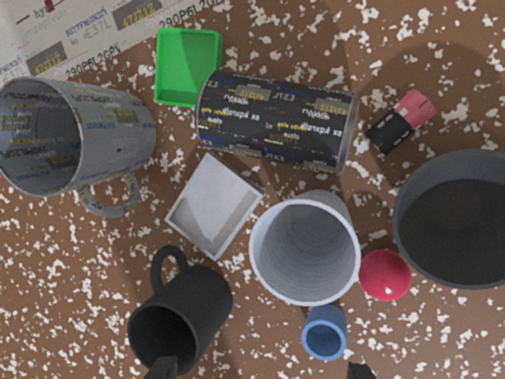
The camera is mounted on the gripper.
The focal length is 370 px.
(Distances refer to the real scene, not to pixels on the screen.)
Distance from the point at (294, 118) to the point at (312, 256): 12.4 cm
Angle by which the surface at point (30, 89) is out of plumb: 1°
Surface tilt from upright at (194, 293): 0°
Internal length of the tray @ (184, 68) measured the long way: 6.4 cm
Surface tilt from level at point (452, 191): 0°
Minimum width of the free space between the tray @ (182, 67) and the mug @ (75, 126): 1.6 cm
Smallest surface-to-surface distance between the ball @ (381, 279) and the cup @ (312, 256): 1.9 cm
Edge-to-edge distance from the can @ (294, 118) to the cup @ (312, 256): 1.7 cm
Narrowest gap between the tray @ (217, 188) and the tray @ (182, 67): 4.0 cm
